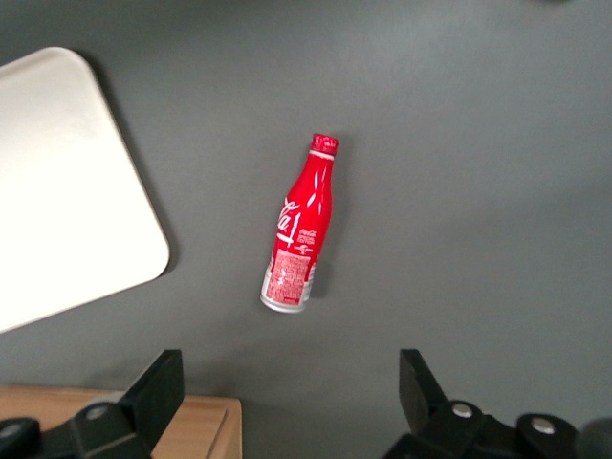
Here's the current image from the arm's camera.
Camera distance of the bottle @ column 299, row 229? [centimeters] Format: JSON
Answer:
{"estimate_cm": 36.7}
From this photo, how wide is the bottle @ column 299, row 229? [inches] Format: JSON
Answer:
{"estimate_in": 2.0}
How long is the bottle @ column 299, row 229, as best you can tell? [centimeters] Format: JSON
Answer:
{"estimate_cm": 18.7}
